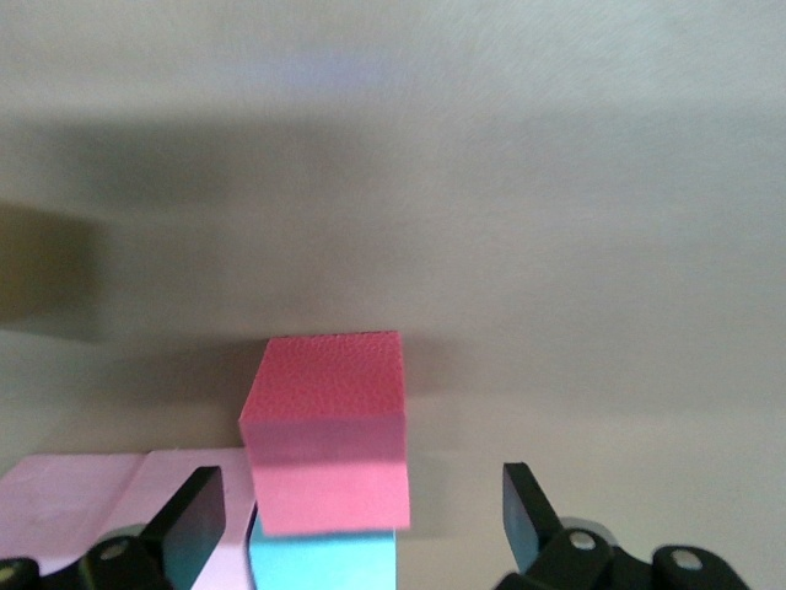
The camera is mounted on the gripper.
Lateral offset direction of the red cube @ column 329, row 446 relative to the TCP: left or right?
Left.
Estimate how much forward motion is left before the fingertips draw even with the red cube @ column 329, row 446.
6 millimeters.
